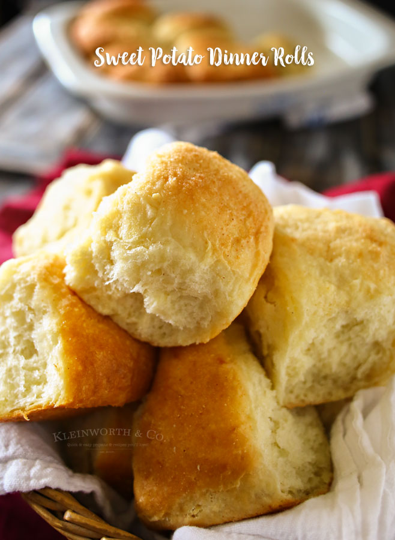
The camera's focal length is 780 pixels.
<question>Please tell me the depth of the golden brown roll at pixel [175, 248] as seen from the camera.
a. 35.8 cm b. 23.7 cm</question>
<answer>b. 23.7 cm</answer>
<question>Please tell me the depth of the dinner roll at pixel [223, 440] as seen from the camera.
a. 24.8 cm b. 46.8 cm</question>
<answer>a. 24.8 cm</answer>
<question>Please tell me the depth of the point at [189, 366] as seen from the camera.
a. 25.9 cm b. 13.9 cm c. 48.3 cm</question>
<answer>a. 25.9 cm</answer>
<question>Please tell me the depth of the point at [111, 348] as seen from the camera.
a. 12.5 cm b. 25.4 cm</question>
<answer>b. 25.4 cm</answer>
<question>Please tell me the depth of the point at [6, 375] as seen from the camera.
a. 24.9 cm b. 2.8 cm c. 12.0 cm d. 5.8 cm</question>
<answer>a. 24.9 cm</answer>
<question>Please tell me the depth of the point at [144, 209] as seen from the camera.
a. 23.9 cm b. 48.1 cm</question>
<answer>a. 23.9 cm</answer>
